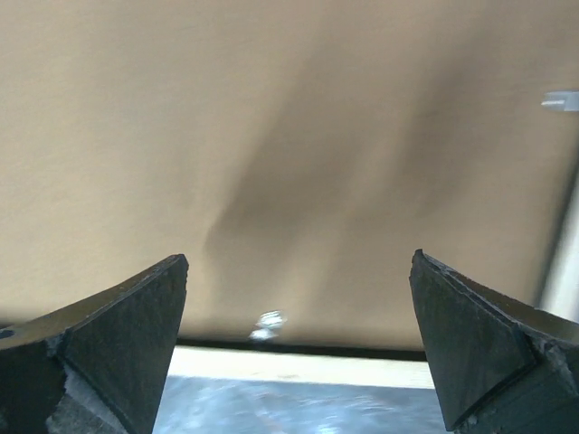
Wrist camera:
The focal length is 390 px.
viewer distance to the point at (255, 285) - 7 inches
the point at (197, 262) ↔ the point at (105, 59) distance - 4 inches
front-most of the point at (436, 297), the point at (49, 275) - the point at (436, 297)
